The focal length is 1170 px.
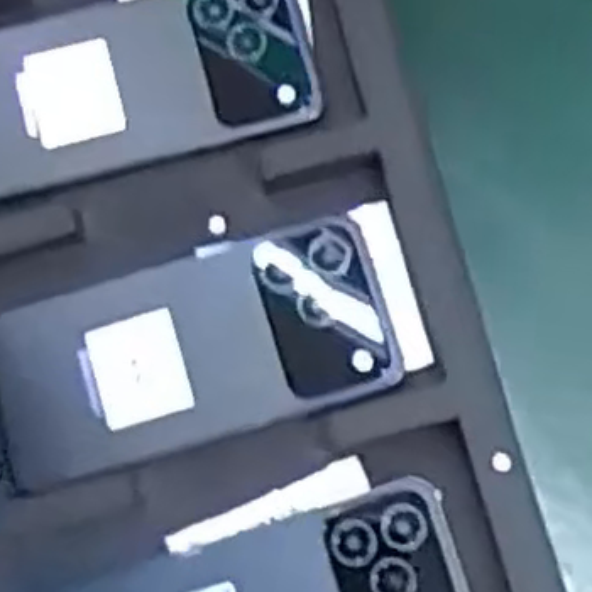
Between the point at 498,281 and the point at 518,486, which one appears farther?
the point at 498,281

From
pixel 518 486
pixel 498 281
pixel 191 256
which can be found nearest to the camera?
pixel 518 486

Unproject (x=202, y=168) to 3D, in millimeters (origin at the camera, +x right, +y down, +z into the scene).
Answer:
(-40, -54, 500)

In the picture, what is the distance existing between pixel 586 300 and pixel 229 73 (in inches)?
8.54

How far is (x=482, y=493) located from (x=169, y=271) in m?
0.158

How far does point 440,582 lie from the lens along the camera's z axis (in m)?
0.455

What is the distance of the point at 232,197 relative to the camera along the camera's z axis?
49.9cm

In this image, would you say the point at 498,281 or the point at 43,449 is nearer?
the point at 43,449

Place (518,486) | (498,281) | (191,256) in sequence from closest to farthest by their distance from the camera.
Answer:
(518,486) → (191,256) → (498,281)

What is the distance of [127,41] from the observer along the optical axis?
51.2 centimetres

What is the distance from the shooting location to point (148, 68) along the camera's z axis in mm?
508

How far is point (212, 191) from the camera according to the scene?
0.500 m

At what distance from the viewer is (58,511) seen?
0.471m

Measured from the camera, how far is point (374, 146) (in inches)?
19.34

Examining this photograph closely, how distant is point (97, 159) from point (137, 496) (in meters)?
0.142

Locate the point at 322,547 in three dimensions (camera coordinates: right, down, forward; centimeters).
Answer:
(1.0, 9.8, 46.1)

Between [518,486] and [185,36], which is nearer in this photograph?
[518,486]

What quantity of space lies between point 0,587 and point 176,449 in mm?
87

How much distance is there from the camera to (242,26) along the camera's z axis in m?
0.509

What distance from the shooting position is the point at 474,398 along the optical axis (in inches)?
18.24

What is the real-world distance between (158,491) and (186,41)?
192 millimetres

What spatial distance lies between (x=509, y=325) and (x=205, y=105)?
0.193 metres

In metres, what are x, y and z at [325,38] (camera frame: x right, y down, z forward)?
(0.013, -0.111, 0.505)
